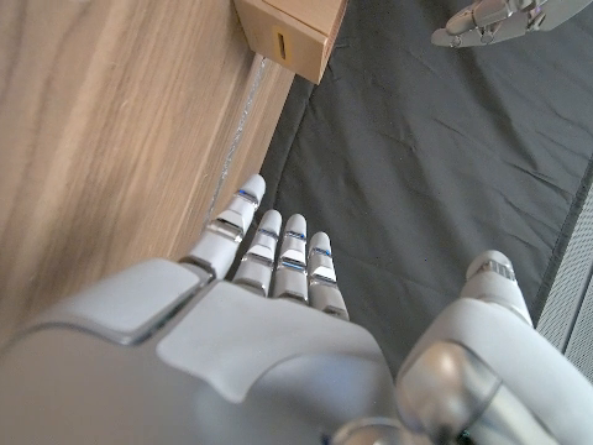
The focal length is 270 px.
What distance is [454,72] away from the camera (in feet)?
2.188

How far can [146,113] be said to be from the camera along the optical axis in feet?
0.665

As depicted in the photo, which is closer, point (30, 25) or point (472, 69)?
point (30, 25)

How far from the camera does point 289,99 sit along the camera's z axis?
666 millimetres

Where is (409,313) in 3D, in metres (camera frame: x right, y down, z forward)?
(0.296, 0.218, 0.677)

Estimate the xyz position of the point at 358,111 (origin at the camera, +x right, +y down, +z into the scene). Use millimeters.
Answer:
(157, -250, 669)

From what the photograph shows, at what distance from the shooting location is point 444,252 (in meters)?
0.673

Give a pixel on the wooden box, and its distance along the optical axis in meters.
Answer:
(290,30), 0.258 meters

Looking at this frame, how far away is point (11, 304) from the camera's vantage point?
0.512ft

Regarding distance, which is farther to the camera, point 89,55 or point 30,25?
point 89,55

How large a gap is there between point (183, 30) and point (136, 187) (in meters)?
0.110

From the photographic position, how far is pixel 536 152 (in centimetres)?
66.8

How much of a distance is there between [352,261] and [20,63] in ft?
2.055

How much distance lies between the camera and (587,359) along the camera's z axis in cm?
106.4

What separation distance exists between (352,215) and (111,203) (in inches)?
21.30

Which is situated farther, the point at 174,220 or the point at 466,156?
the point at 466,156

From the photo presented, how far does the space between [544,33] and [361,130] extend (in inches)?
21.27

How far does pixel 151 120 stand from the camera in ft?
0.691
